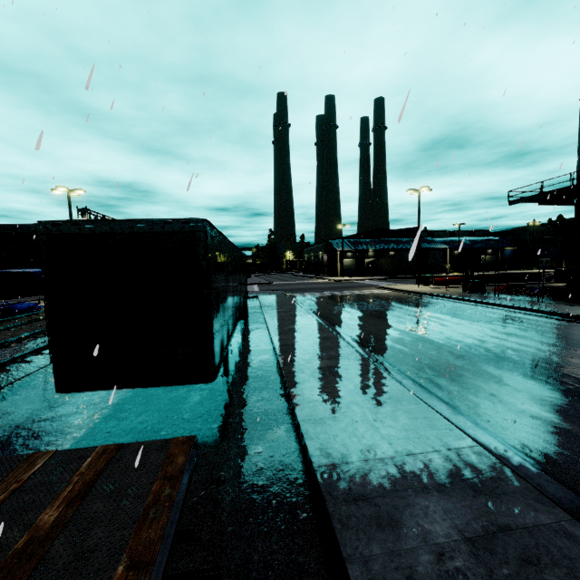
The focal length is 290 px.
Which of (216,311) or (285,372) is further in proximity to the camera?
(285,372)

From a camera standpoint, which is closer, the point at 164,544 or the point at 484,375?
the point at 164,544

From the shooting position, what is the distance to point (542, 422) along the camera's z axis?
5293 millimetres

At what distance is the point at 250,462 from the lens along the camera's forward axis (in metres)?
4.77

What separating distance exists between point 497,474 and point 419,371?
437cm

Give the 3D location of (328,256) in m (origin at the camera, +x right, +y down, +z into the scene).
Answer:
(8.40, -7.41, 63.22)

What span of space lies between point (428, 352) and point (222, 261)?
7275 mm

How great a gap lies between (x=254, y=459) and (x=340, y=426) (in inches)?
60.7

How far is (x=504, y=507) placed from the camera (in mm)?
3203

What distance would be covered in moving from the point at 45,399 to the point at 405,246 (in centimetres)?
6237

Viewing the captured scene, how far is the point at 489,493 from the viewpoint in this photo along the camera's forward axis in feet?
11.2

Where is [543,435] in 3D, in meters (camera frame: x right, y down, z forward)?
(4.29, 2.46, 4.91)

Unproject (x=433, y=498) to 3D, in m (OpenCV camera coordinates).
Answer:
(1.66, 2.42, 3.36)

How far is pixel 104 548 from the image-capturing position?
5.50ft

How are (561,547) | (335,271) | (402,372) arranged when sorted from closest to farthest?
(561,547) < (402,372) < (335,271)

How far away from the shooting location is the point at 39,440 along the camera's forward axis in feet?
18.3

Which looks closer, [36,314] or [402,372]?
[402,372]

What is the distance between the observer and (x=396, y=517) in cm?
312

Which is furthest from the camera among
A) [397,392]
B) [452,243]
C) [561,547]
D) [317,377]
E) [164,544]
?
[452,243]

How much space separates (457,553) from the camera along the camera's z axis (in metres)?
2.72

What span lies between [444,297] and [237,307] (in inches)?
710

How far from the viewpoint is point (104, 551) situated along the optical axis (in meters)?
1.66

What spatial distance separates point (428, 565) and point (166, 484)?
245cm
